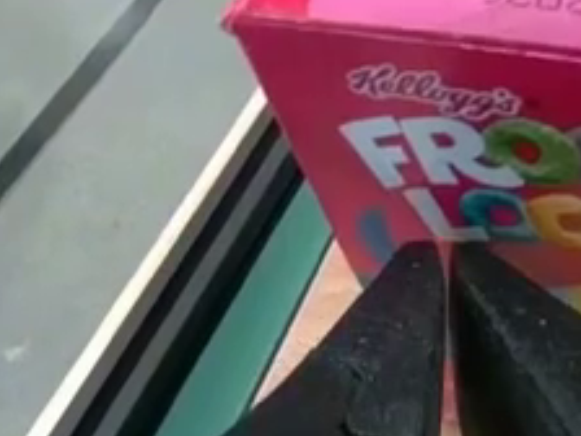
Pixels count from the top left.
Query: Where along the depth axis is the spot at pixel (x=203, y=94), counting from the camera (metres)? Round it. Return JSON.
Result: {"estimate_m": 1.6}
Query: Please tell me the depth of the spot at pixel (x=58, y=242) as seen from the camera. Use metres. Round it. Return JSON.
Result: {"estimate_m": 1.5}
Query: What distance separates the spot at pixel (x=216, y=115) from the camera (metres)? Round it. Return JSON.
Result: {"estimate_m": 1.6}
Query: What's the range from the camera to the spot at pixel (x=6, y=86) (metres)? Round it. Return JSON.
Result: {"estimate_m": 1.8}
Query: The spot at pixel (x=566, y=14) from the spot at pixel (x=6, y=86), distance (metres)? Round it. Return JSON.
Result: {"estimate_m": 1.9}
